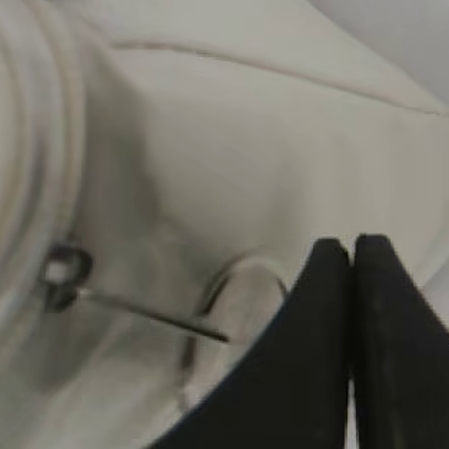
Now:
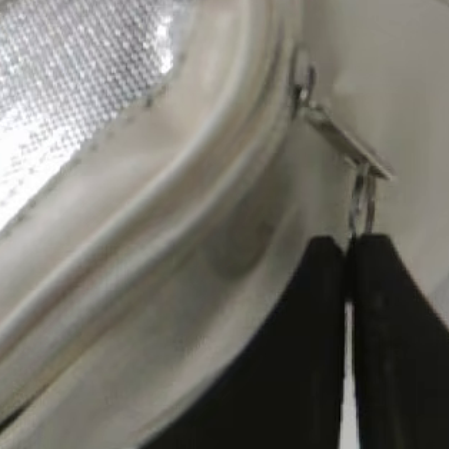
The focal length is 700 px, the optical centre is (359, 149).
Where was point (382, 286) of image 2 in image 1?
on the gripper
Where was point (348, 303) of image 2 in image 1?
on the gripper
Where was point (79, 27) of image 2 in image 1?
out of view
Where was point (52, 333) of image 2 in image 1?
out of view
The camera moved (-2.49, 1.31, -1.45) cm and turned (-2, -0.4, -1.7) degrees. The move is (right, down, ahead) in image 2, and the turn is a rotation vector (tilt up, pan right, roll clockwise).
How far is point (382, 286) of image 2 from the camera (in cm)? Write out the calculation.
Same point in image 1: it moves with the camera, so can't triangulate
Depth by eye ≈ 9.8 cm
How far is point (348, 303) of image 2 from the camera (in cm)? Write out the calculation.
Same point in image 1: it moves with the camera, so can't triangulate
Depth by eye ≈ 10.4 cm
